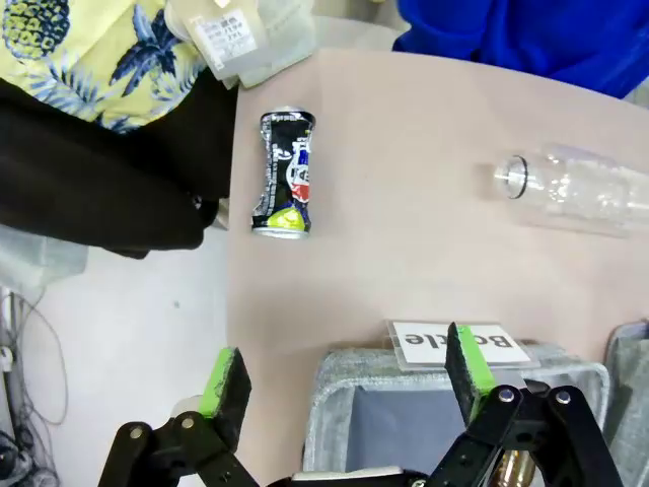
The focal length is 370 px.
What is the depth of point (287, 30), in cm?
31.7
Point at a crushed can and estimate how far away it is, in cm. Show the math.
Location: (285, 176)
Edges: (280, 237), (285, 110)
Span in pixels = √((285 - 280)² + (237 - 110)²) = 127 px
Actual span ≈ 10.9 cm
Depth = focal length · actual span / span in pixels = 370 · 10.9 / 127 = 31.8 cm
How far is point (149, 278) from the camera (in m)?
1.141
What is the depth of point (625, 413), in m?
0.273
